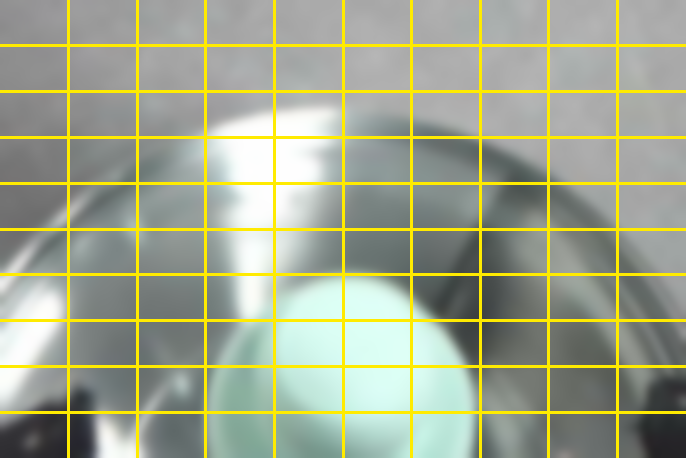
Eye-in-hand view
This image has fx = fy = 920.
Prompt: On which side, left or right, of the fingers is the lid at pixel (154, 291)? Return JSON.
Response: {"value": "left"}

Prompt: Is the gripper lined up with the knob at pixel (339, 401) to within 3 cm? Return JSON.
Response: {"value": true}

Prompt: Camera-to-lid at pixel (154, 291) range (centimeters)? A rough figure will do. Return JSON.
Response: {"value_cm": 22}

